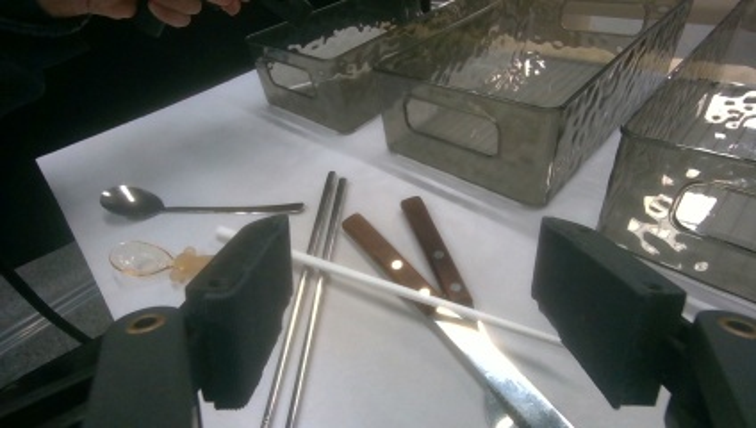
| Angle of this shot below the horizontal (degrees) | 41 deg |
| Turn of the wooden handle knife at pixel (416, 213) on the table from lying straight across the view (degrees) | 77 deg |
